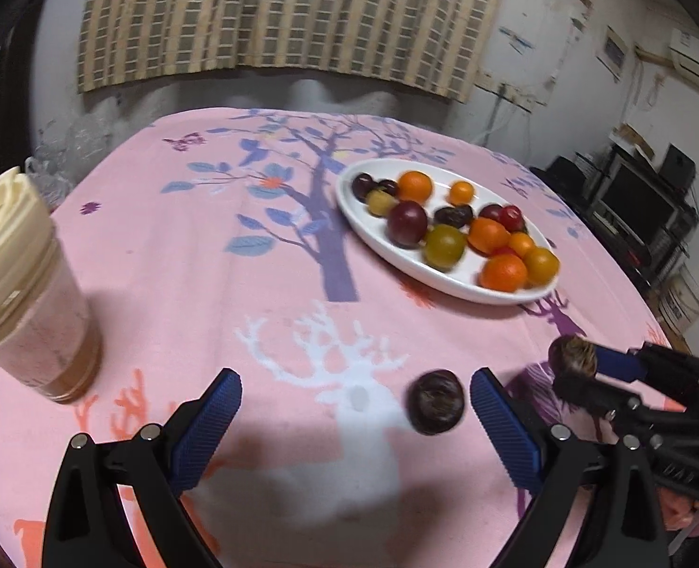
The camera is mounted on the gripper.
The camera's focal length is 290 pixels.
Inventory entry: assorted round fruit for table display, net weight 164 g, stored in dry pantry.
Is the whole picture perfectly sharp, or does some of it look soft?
Some of it looks soft, with blur on things like the jar at the left edge.
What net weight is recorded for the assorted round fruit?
The recorded net weight is 164 g.
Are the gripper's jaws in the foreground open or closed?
The jaws in the foreground are open.
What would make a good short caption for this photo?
Gripper reaching for a dark round fruit
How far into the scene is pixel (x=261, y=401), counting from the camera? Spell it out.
Fourteen centimetres.
